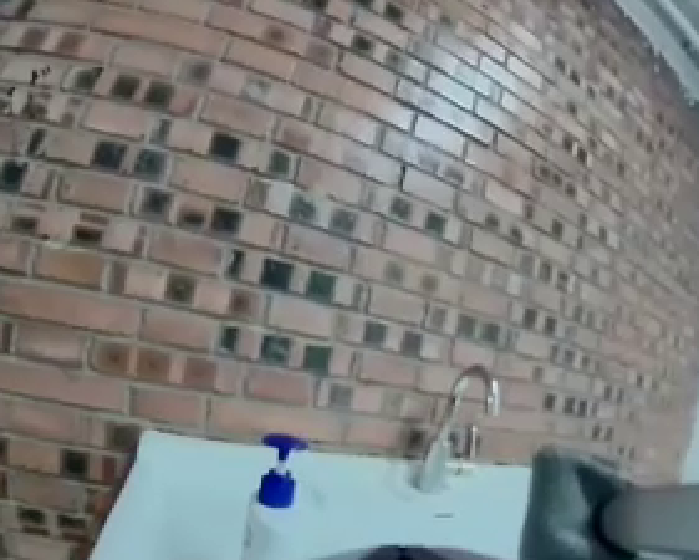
(1) quick check: pixel (580,38) or pixel (431,88) closer to cam?
Solution: pixel (431,88)
(2) Depth of pixel (550,282) from the viewer in metres?
Solution: 0.831
(3) Camera distance of pixel (274,494) in metres?
Solution: 0.255
(4) how far between pixel (550,282) and pixel (431,88)
Give it in metres.
Solution: 0.514
(5) What's the depth to pixel (133,100) in metres?
Solution: 0.570
(6) camera to pixel (371,140) distance pls
Give it in metres.
Solution: 0.703
(7) How far from the camera would you say pixel (677,436) is in metres?
Solution: 1.048
